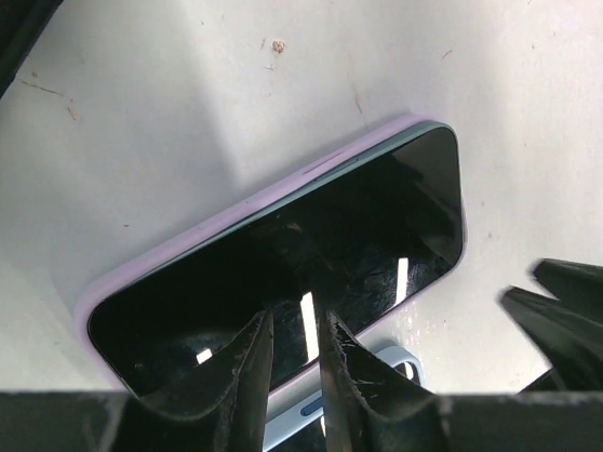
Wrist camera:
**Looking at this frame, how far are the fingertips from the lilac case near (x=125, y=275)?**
~5.6 centimeters

